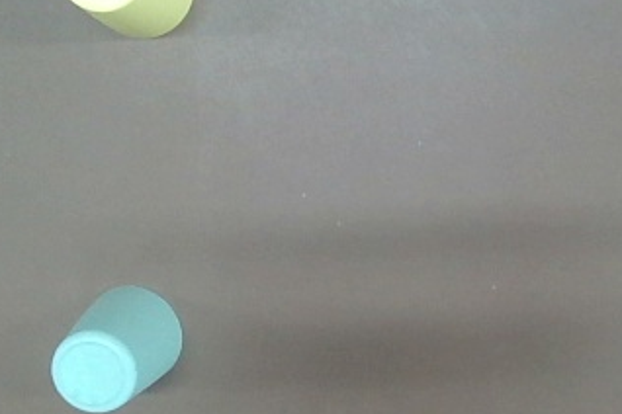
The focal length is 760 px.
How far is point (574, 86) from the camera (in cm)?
53.4
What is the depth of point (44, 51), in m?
0.535
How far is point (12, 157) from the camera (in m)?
0.548
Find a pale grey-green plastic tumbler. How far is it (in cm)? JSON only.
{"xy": [124, 342], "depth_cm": 48.9}
